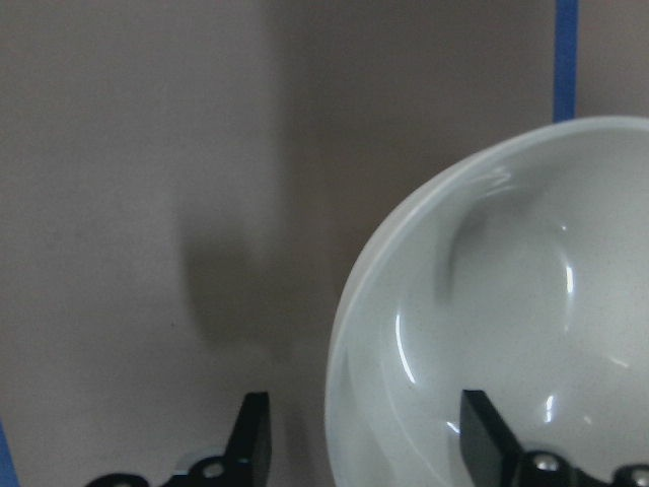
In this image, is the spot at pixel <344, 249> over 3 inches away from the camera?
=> Yes.
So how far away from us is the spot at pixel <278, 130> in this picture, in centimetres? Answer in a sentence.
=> In camera coordinates, the spot at pixel <278, 130> has a depth of 17.9 centimetres.
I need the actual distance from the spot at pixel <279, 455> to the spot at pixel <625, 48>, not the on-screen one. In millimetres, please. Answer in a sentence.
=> The direct distance between the spot at pixel <279, 455> and the spot at pixel <625, 48> works out to 228 millimetres.
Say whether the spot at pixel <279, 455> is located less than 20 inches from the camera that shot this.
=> Yes.
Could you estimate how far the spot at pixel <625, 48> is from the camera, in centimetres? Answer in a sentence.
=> From the lens, the spot at pixel <625, 48> is about 19.4 centimetres away.
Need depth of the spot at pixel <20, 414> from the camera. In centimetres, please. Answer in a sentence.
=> Seen from the camera, the spot at pixel <20, 414> lies at a depth of 18.7 centimetres.
